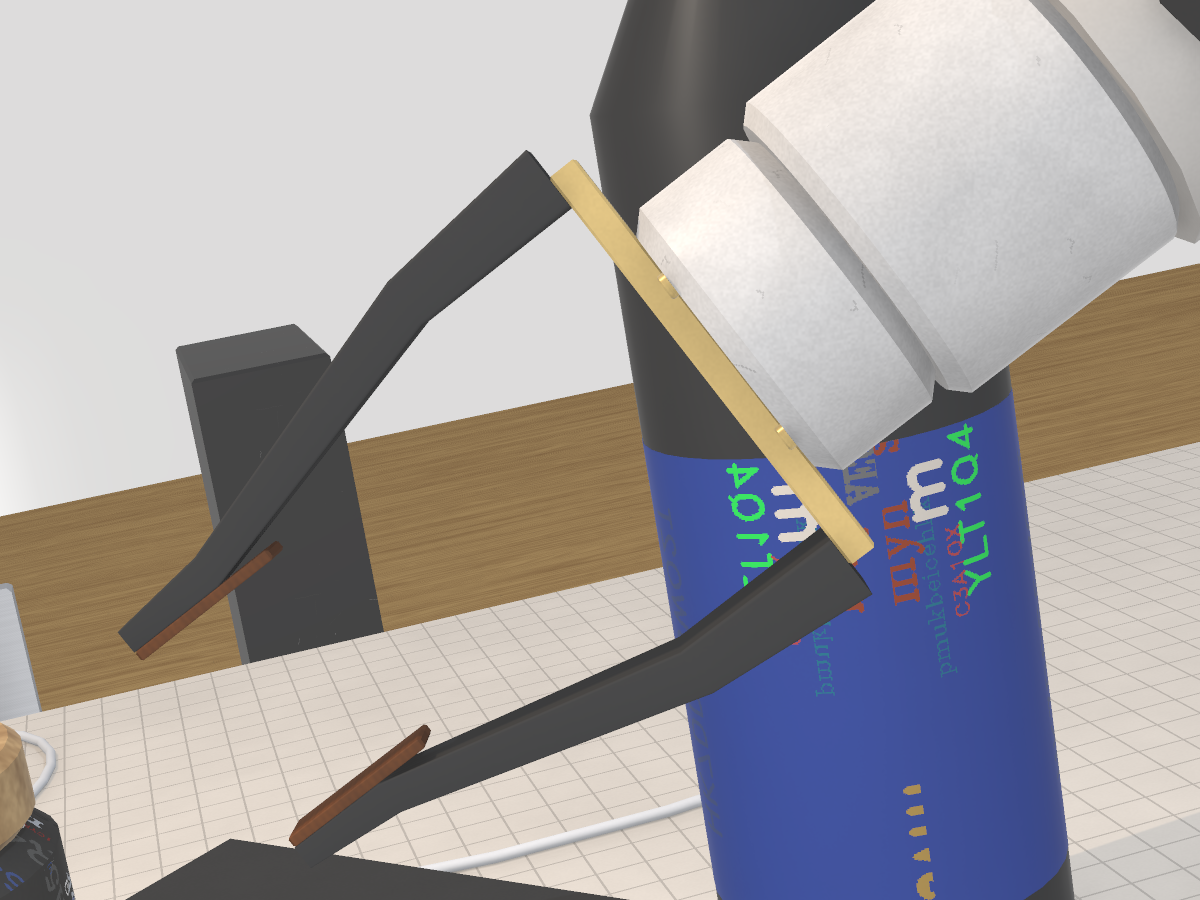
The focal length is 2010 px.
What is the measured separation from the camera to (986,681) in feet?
1.488

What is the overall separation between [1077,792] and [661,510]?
0.219m

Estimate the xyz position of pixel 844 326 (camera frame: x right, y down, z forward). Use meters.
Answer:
(0.042, -0.021, 0.345)

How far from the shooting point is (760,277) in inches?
13.57

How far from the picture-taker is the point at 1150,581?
0.804 metres

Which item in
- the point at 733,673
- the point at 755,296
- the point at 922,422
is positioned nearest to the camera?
the point at 755,296

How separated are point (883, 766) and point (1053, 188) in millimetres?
161

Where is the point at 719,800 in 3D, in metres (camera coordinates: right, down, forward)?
(0.028, 0.083, 0.478)

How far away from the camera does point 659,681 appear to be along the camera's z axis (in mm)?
376

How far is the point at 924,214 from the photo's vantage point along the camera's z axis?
1.110ft

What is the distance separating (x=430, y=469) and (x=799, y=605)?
4069 millimetres

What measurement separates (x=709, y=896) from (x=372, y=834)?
0.141 metres

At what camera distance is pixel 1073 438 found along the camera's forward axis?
12.268ft

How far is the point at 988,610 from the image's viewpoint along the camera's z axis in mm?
452

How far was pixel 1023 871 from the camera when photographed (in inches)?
18.34

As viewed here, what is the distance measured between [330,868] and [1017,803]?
21.7 centimetres

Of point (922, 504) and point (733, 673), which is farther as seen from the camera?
point (922, 504)

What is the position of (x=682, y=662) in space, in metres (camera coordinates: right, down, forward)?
(0.015, 0.040, 0.376)

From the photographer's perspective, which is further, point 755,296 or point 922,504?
point 922,504

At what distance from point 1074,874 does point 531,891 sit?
0.153 meters

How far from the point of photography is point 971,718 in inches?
17.81

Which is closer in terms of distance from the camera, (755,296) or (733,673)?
(755,296)

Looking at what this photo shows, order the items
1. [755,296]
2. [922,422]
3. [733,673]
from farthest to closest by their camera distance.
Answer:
[922,422], [733,673], [755,296]
